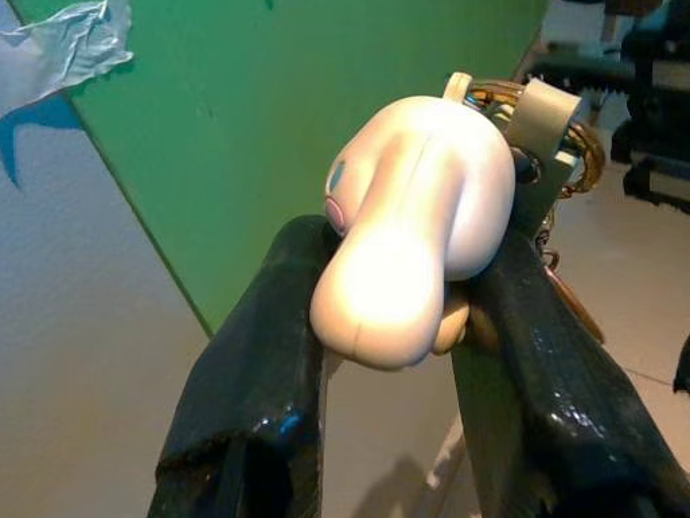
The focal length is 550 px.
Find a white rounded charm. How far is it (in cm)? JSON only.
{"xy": [421, 185], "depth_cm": 7.0}
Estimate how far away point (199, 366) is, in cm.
7.2
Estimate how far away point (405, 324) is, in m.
0.064
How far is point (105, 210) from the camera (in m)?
0.219
